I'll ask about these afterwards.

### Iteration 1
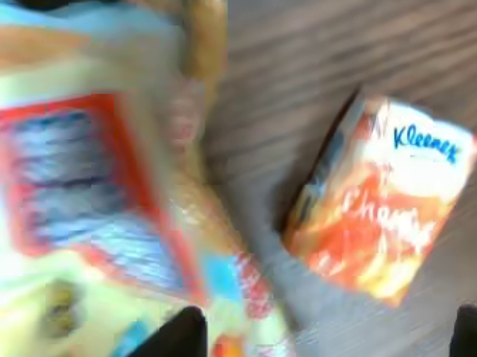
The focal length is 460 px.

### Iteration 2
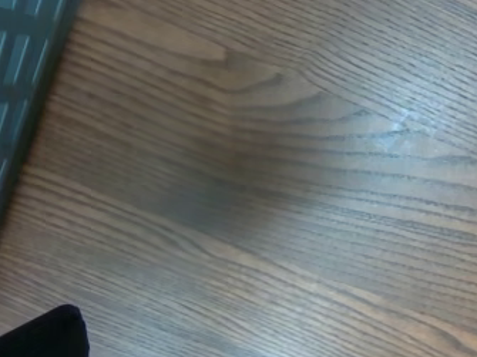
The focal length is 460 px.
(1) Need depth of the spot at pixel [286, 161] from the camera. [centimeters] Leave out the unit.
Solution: 31.7
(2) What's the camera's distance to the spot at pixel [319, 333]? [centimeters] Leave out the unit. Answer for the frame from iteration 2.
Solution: 33.5
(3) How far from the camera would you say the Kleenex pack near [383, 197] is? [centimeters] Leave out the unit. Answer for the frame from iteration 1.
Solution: 16.4
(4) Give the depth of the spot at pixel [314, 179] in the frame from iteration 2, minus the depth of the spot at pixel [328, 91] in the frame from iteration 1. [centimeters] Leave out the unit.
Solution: 13.7
